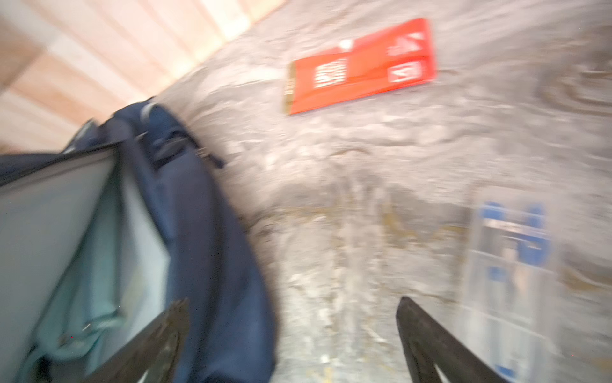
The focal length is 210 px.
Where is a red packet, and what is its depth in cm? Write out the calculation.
Pixel: (361, 66)
Opposite edges: (288, 82), (433, 47)
Size in pixels = sqrt((433 - 288)**2 + (82 - 47)**2) = 149 px
Actual size ~ 16.4 cm
Depth = focal length * actual size / size in pixels = 210 * 16.4 / 149 = 23.1 cm
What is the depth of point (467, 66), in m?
0.199
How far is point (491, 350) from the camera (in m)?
0.137
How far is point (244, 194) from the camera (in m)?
0.266
